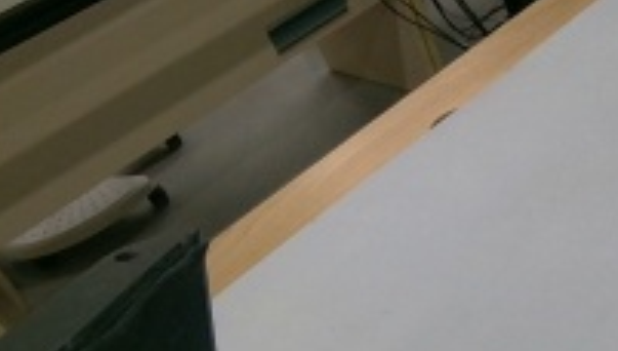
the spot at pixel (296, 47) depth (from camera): 163.5 cm
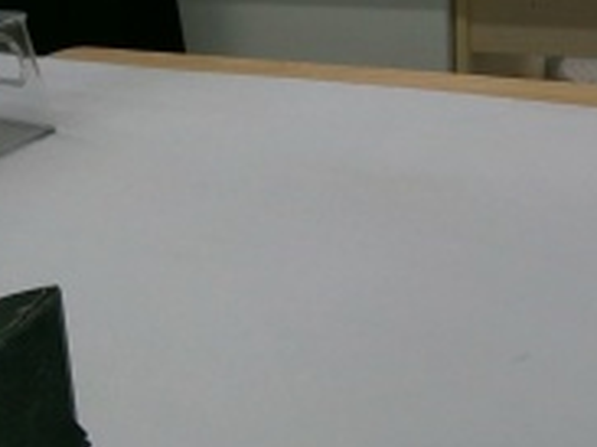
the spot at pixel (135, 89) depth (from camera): 53.0 cm
